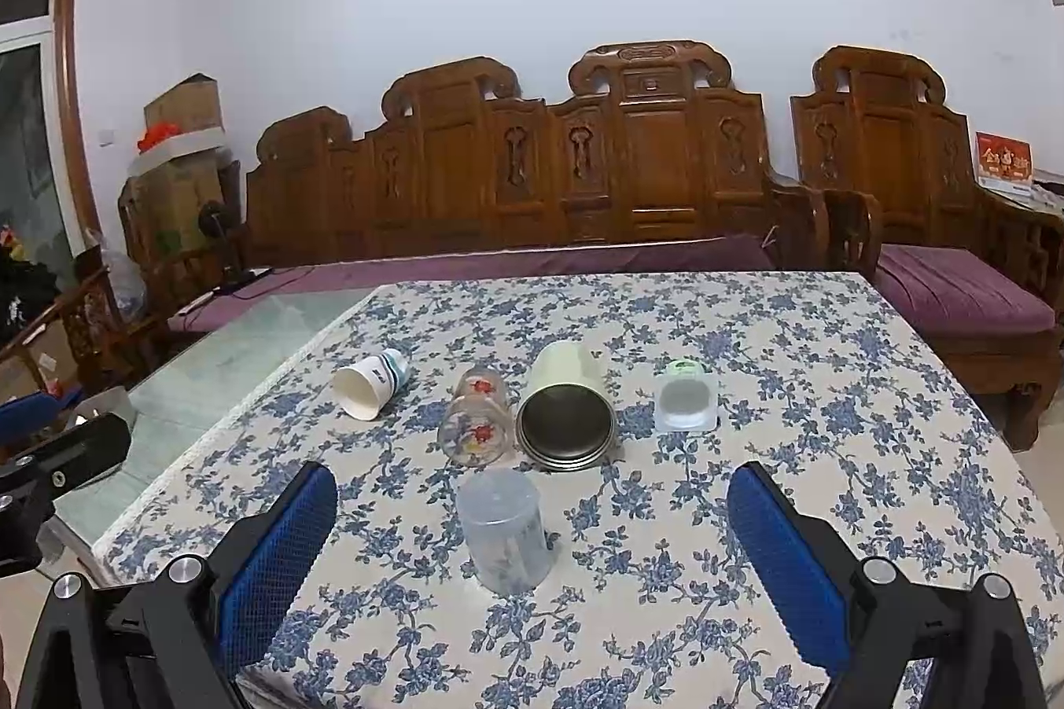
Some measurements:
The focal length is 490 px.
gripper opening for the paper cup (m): 0.07
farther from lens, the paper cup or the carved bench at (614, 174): carved bench
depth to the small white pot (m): 0.45
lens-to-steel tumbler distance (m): 0.46
